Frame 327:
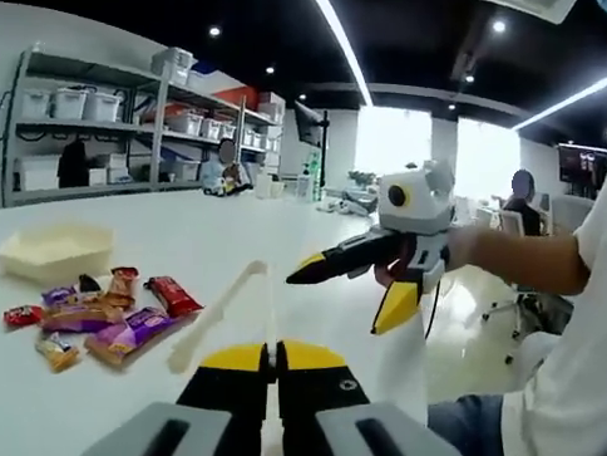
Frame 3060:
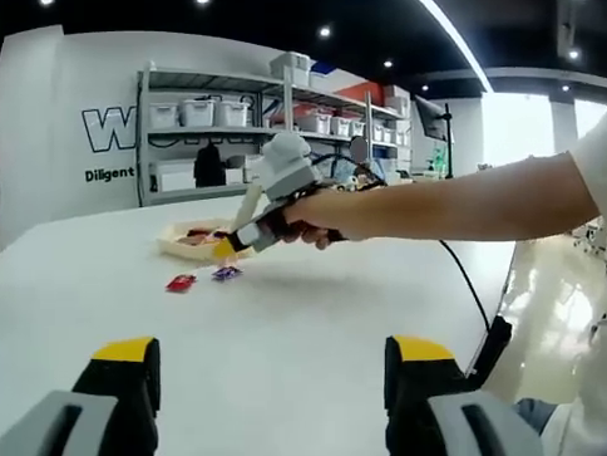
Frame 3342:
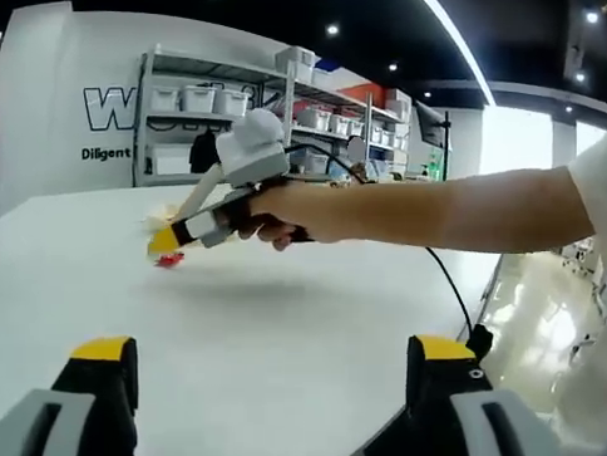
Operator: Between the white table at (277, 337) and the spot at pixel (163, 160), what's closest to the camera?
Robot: the white table at (277, 337)
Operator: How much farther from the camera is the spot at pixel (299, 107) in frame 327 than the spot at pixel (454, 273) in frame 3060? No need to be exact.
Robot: 1635 mm
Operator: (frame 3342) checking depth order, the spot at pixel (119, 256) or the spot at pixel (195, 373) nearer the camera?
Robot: the spot at pixel (195, 373)
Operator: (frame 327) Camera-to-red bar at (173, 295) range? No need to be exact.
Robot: 242 mm
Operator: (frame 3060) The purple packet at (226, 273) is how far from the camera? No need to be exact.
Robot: 381 mm
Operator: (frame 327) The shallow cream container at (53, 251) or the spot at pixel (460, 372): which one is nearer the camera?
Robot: the shallow cream container at (53, 251)
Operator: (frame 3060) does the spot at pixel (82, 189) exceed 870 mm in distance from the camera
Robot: yes
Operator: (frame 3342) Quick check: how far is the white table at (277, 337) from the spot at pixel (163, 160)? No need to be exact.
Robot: 2262 mm
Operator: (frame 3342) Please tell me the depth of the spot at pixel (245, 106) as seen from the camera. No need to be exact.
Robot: 2314 mm
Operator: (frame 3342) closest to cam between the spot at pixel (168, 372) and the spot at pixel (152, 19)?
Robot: the spot at pixel (168, 372)
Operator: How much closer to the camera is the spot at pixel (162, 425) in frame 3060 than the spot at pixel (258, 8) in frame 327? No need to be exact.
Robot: 2211 mm
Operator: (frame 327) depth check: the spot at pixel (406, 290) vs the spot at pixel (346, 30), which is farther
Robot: the spot at pixel (346, 30)
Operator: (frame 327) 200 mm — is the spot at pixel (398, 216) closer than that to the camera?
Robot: no
